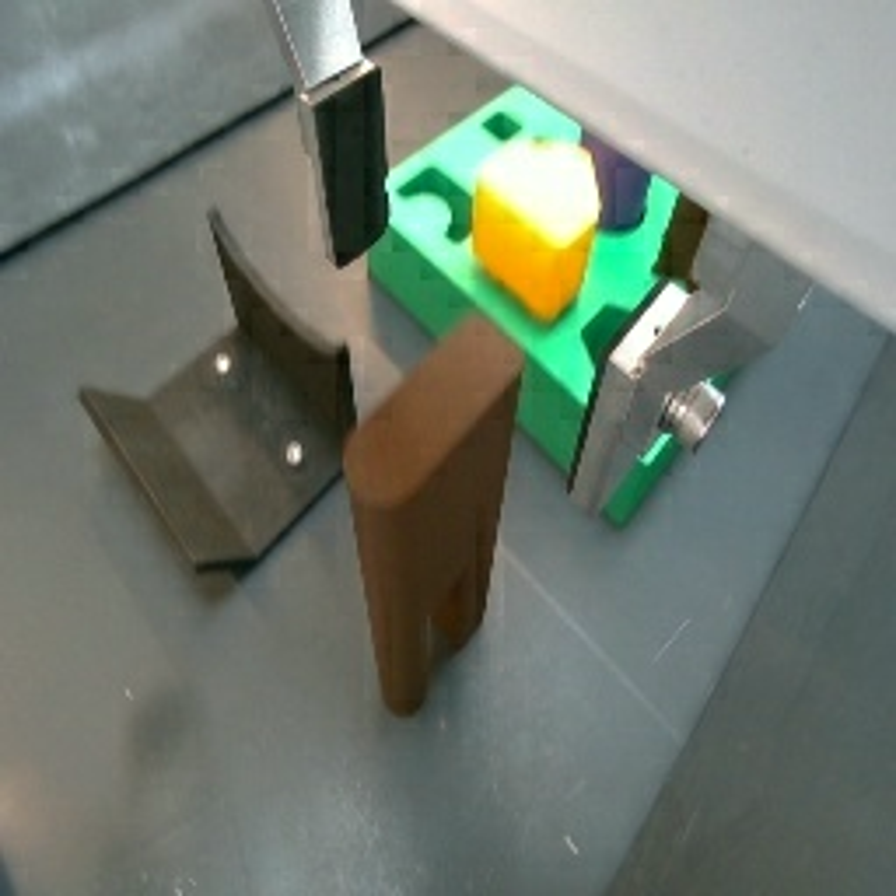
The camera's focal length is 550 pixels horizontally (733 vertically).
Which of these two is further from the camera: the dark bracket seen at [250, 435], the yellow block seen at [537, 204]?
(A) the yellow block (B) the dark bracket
(B) the dark bracket
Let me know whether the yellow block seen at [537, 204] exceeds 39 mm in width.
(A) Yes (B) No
(A) Yes
